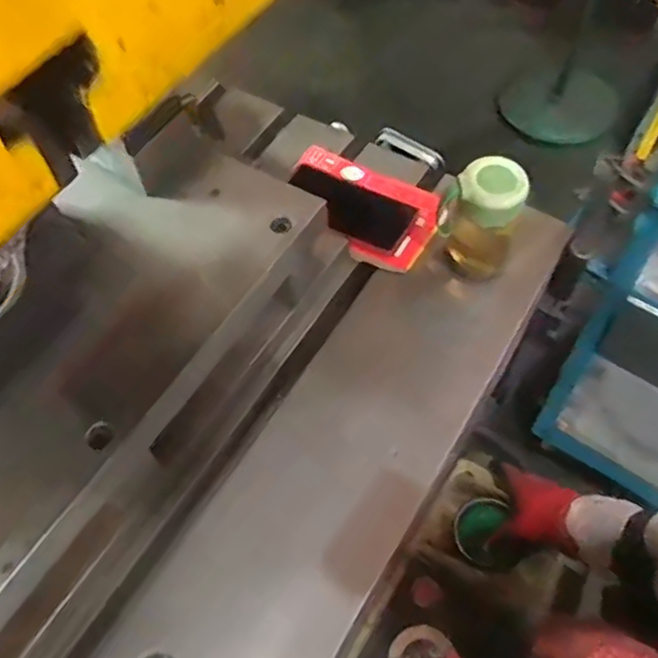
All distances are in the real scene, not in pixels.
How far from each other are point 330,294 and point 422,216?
0.484 ft

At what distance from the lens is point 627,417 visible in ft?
5.10

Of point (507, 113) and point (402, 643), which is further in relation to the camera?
point (507, 113)

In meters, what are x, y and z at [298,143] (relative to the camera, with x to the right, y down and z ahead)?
(-0.039, -0.238, 0.826)

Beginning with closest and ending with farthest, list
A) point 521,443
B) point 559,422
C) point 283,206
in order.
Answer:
1. point 283,206
2. point 559,422
3. point 521,443

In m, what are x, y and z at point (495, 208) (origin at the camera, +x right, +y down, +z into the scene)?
(0.160, -0.115, 0.615)

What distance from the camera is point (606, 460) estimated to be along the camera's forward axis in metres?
1.44

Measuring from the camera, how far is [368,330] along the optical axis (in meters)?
0.72

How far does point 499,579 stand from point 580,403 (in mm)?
1022

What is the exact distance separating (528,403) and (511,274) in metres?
1.00

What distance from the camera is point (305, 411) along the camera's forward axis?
0.70 metres

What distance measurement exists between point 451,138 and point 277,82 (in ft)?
2.17

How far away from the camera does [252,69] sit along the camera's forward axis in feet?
7.27

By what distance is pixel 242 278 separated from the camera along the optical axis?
66.0 cm

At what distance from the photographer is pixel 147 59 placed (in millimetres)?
214

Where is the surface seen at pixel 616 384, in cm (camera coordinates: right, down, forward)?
(69.2, 13.4, 154.6)

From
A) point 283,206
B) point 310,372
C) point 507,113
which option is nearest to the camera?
point 283,206

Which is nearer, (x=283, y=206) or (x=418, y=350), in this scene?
(x=283, y=206)

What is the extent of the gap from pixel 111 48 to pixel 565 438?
1.48 metres

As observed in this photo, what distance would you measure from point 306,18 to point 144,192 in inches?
74.59

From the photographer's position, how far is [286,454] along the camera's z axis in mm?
684

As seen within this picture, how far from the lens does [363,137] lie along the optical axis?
91.15 inches

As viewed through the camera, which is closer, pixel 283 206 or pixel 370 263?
pixel 283 206
